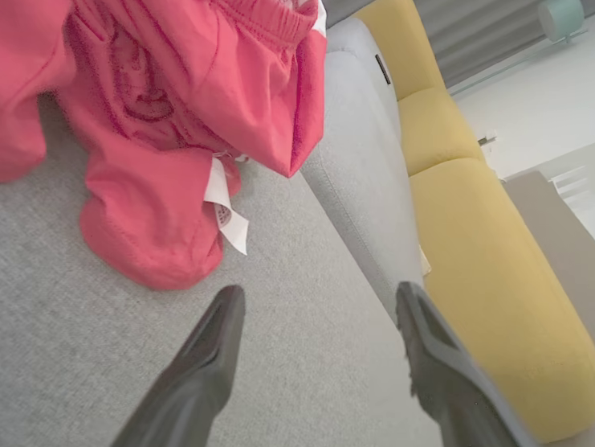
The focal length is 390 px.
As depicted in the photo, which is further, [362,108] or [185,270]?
[362,108]

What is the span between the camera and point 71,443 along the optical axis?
0.139m

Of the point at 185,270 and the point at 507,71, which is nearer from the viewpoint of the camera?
the point at 185,270

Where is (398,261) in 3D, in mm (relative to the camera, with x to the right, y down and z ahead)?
(218, 82, 829)

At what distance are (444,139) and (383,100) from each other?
448 mm

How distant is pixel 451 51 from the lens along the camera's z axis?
11.528 ft

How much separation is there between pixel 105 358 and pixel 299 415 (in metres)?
0.140

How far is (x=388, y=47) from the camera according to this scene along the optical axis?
2.759m

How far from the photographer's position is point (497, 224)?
120.4cm

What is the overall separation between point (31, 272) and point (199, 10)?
0.410 ft

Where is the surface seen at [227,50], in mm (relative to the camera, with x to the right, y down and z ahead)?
(-30, -74, 177)

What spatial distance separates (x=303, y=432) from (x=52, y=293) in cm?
17.6

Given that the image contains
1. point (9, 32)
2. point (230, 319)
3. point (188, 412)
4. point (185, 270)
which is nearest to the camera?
point (188, 412)

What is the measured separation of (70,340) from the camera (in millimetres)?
153

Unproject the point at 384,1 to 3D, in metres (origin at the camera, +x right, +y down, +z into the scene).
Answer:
(0.577, -1.468, 2.688)

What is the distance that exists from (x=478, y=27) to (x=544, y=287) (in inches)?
125.98

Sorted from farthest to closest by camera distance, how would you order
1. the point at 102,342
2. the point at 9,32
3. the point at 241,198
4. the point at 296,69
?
the point at 241,198
the point at 296,69
the point at 102,342
the point at 9,32

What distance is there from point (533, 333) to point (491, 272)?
0.241m

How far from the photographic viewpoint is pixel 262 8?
19.3 cm

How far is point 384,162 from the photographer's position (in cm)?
102.7

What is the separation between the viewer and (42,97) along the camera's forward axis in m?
0.183

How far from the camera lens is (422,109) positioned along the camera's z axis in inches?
94.27

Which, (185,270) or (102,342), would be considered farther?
(185,270)
